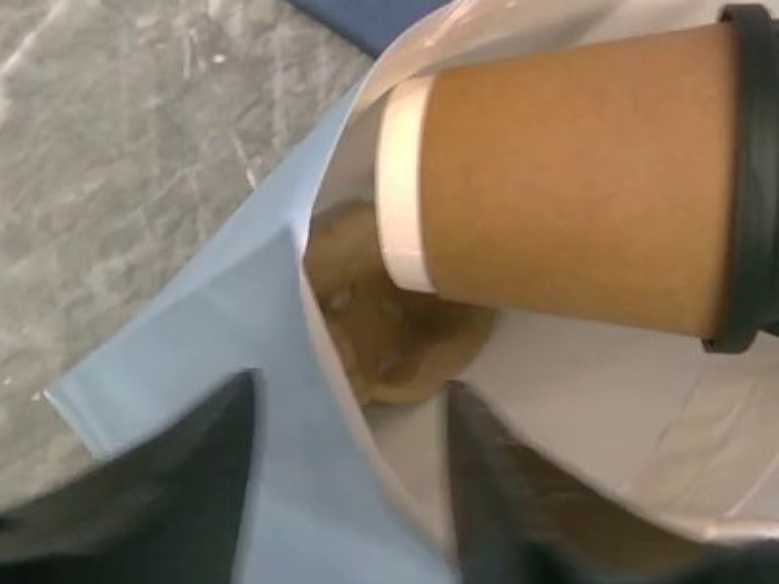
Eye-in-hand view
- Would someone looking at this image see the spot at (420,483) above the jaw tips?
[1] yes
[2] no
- [2]
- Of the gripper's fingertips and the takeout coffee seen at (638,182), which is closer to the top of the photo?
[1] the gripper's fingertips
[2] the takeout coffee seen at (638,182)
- [2]
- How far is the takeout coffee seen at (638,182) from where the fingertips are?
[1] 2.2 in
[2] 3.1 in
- [2]
